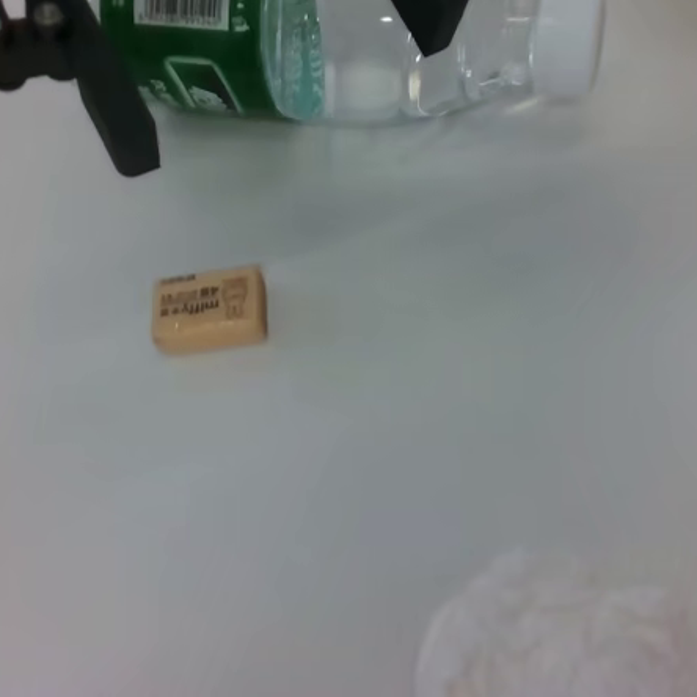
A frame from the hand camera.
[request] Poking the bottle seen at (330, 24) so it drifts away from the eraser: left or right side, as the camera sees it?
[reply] left
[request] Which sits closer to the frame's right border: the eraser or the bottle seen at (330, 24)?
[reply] the bottle
